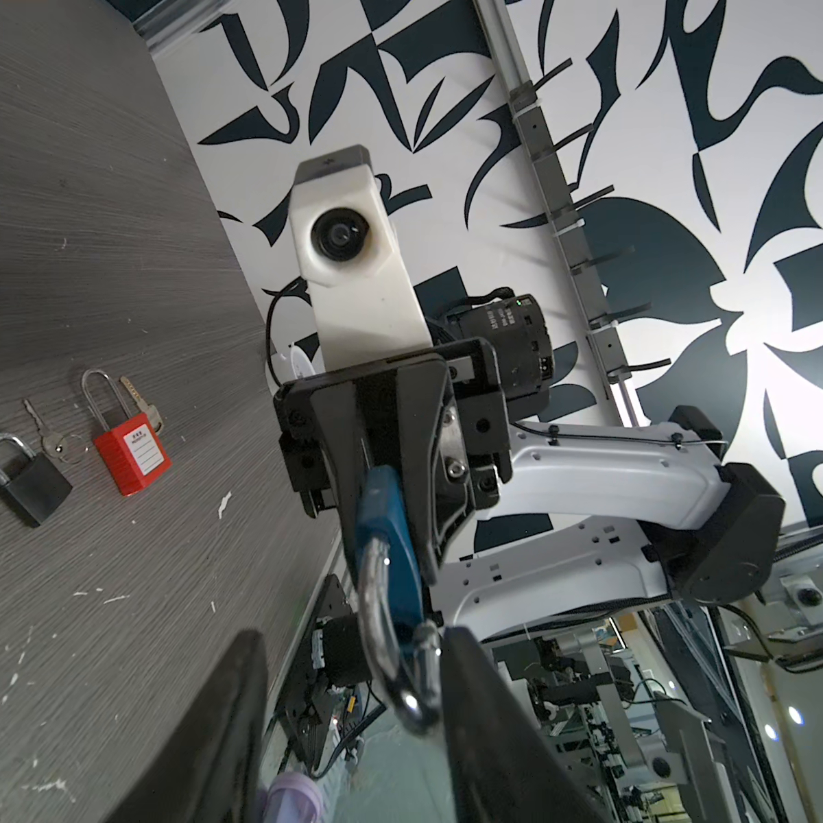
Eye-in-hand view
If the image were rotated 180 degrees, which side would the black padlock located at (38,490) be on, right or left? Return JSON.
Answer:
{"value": "right"}
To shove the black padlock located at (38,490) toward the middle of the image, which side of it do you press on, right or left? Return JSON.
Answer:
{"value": "left"}
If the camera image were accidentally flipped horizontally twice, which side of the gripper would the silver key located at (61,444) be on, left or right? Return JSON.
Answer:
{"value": "left"}
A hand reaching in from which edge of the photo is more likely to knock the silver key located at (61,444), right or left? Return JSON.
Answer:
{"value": "left"}
